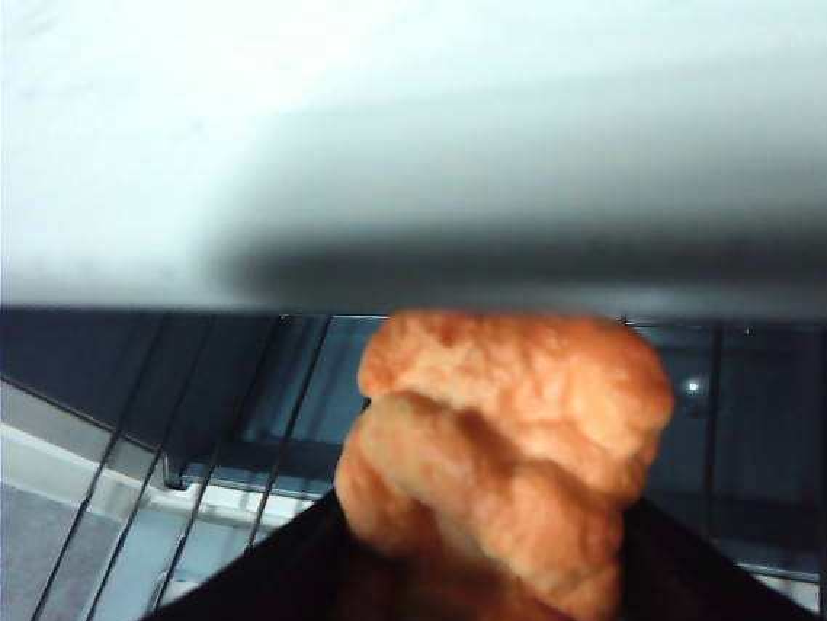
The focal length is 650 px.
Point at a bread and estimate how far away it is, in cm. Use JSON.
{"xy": [502, 447], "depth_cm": 9.4}
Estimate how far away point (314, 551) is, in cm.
9.8
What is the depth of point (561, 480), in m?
0.09
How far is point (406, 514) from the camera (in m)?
0.10
